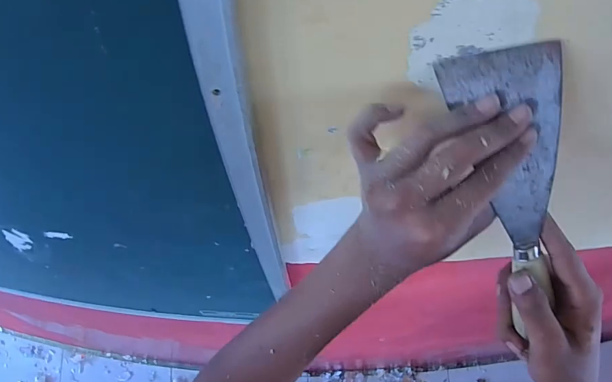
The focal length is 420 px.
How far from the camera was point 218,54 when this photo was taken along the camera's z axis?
0.195 metres

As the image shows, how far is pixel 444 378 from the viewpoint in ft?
5.235

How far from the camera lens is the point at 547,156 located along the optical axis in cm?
21.2

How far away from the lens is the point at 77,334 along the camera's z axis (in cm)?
158.0

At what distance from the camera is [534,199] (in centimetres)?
22.3

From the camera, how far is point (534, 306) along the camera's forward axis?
21.9 cm

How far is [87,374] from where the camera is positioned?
1.601 m

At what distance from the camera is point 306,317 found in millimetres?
303
